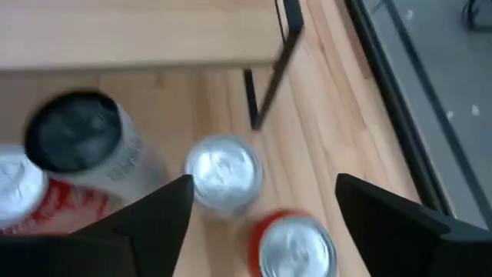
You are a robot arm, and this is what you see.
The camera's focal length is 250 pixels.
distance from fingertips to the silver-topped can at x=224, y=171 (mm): 77
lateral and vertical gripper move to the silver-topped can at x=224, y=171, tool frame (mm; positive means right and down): -25, 30
